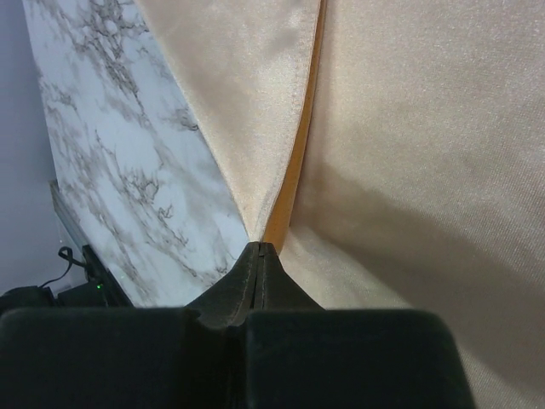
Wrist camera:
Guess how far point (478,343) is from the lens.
It's 120 millimeters away.
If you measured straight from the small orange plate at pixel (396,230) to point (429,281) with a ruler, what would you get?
I can't answer that: there isn't a small orange plate in the photo.
